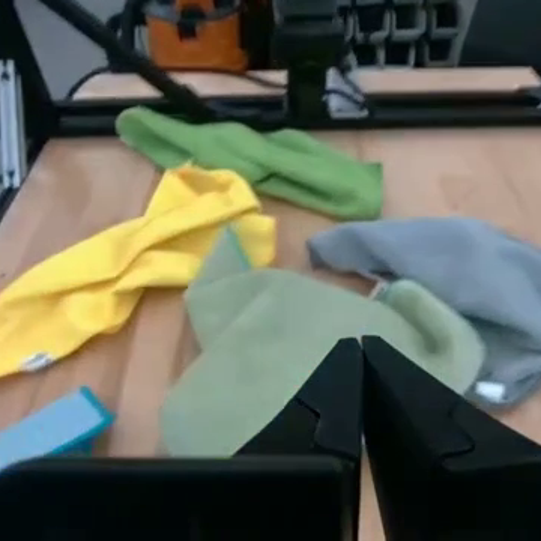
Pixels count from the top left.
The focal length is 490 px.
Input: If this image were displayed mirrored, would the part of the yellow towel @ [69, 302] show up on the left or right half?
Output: right
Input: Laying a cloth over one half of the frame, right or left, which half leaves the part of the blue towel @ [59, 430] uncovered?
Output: right
